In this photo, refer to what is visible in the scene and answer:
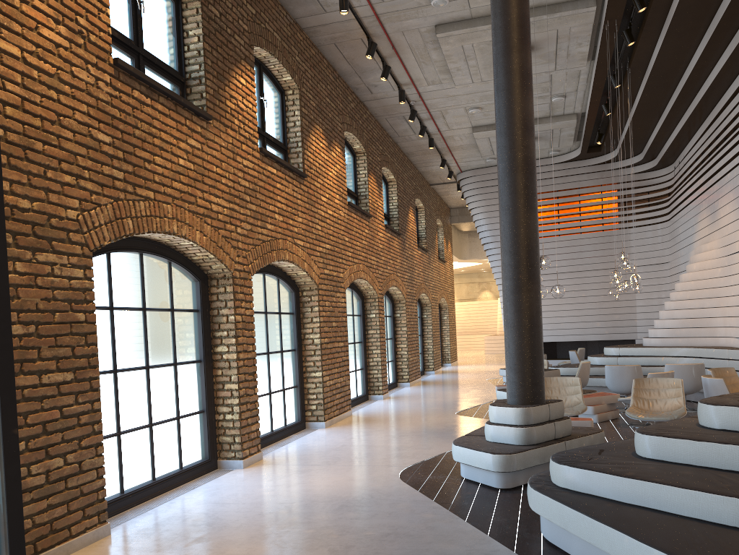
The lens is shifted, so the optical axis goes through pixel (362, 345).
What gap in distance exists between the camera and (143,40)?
6.18 m

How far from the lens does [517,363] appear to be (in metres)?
6.25

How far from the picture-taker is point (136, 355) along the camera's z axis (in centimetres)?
607

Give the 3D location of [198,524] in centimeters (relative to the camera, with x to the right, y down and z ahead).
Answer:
(-134, 145, 520)

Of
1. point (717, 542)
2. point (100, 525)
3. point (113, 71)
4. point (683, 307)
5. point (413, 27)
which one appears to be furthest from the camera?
point (683, 307)

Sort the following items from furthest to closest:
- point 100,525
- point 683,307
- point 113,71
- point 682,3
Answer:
point 683,307, point 682,3, point 113,71, point 100,525

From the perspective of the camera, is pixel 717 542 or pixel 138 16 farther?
pixel 138 16

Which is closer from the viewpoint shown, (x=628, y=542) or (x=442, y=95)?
(x=628, y=542)

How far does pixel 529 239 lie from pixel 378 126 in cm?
905

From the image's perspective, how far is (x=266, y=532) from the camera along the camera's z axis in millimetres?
4903

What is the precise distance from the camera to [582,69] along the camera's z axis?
11.5 metres

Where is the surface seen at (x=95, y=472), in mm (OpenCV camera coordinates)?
(-2054, 974, 4905)

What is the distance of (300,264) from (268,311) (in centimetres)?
85

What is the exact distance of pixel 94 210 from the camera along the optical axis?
5.01 meters

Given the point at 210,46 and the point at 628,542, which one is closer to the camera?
the point at 628,542

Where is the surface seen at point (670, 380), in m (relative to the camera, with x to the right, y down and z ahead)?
(3.75, 0.41, 7.74)

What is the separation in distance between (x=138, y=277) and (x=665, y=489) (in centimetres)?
486

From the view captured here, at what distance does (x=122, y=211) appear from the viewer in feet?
17.5

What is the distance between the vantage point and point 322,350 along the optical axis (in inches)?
396

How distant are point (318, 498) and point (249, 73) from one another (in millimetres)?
5256

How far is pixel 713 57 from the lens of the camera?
33.3 ft

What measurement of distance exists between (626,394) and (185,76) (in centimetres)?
796

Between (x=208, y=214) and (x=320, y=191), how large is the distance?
3.82 metres
